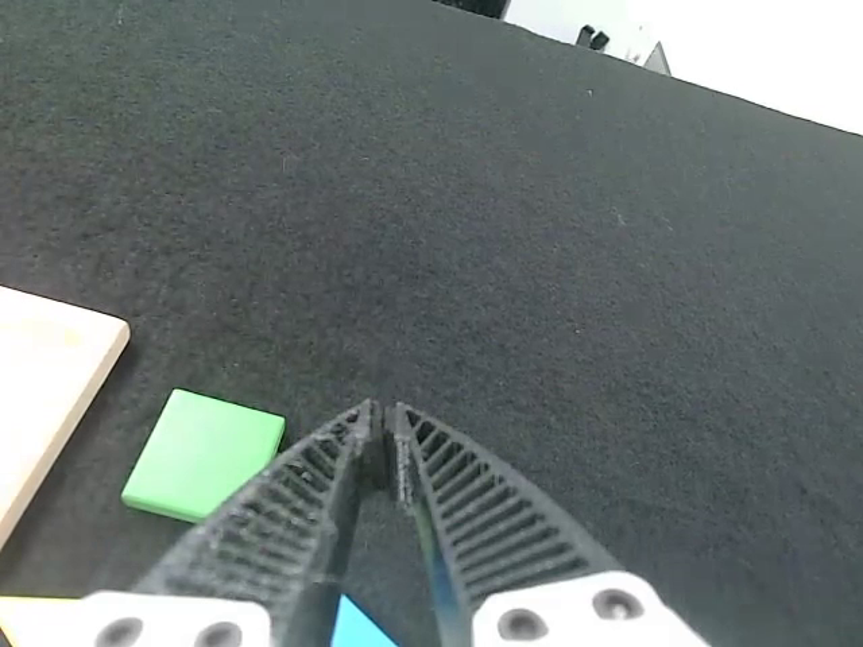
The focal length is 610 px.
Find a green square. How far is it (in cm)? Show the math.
Location: (208, 445)
Edges: (176, 517), (232, 405)
Size in pixels = sqrt((232 - 176)^2 + (517 - 405)^2) = 125 px
True size ≈ 3.5 cm
Depth = focal length * true size / size in pixels = 610 * 3.5 / 125 = 17.1 cm
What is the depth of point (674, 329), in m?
0.259
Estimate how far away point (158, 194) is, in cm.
23.6
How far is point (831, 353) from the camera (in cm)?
27.7
